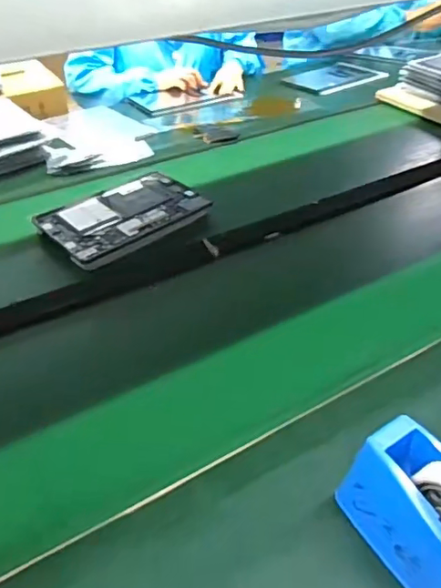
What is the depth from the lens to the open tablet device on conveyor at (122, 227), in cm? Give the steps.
Edges: (55, 246), (199, 193)
Physical size across the line of sight: about 25.2 cm
Size in pixels = sqrt((199 - 55)^2 + (246 - 193)^2) = 153 px
Focal length: about 540 px
Distance from the camera = focal length * physical size / size in pixels = 540 * 25.2 / 153 = 88.9 cm
